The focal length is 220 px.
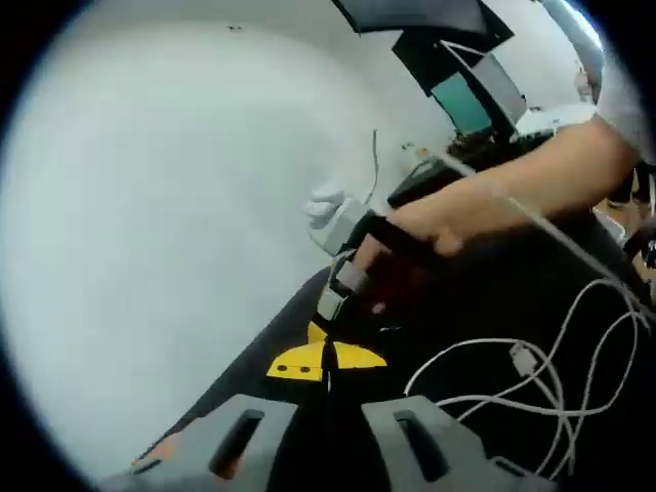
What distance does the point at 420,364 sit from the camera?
17.3 centimetres

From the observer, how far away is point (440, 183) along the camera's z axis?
989mm

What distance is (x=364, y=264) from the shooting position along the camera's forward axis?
20.2cm

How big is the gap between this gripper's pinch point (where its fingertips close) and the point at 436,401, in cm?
11.3

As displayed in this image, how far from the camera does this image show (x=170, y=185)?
17.14 inches

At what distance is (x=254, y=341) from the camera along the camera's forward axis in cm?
46.1

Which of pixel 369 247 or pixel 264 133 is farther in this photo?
pixel 264 133

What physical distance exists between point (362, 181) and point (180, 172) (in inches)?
33.71

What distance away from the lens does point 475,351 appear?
0.14 metres

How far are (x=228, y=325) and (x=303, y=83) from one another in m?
1.31

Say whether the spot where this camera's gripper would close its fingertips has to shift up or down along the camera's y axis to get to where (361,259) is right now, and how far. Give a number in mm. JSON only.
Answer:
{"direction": "up", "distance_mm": 38}

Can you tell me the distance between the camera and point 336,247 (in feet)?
0.70

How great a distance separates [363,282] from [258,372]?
27.3cm

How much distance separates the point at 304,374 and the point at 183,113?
80.8 centimetres

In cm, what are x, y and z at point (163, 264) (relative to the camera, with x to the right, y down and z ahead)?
(-38.7, 4.2, 38.2)

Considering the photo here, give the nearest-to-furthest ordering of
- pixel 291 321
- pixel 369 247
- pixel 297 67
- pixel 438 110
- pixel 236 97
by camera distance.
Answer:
pixel 369 247, pixel 291 321, pixel 236 97, pixel 297 67, pixel 438 110

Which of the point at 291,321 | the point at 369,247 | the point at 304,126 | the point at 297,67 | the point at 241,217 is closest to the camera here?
the point at 369,247

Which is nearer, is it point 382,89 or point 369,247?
point 369,247

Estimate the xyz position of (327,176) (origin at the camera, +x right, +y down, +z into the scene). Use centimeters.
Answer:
(-2.5, -29.8, 89.9)

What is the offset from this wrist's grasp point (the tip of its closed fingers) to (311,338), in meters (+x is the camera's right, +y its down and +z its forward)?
(-0.023, 0.057, 0.113)

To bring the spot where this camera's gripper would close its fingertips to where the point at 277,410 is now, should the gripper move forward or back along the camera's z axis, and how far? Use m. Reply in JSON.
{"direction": "back", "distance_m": 0.074}

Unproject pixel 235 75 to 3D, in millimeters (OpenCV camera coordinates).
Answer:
(-450, -784, 686)

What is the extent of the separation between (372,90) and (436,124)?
0.73m

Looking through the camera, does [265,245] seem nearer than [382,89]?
Yes

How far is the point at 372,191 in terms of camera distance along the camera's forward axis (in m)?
1.06

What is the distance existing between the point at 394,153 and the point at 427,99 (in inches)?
32.25

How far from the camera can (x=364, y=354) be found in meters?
0.09
